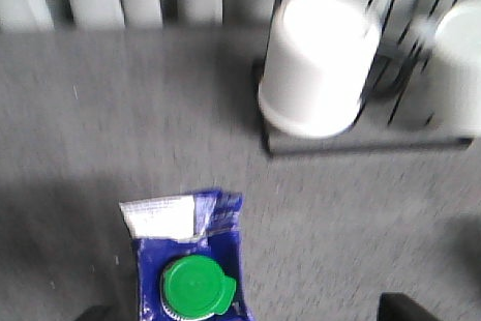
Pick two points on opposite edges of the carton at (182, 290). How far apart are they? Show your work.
True size ≈ 5.2 cm
Edge pixels: (138, 294), (242, 285)
Apparent size = √((242 − 138)² + (294 − 285)²) = 104 px
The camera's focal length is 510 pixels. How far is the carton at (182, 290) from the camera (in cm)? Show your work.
Distance = focal length × true size / apparent size = 510 × 5.2 / 104 = 25.5 cm
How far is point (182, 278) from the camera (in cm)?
25.4
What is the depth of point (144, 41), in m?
0.580
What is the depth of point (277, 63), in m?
0.410
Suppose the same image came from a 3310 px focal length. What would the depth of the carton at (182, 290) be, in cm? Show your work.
Distance = focal length × true size / apparent size = 3310 × 5.2 / 104 = 165.5 cm
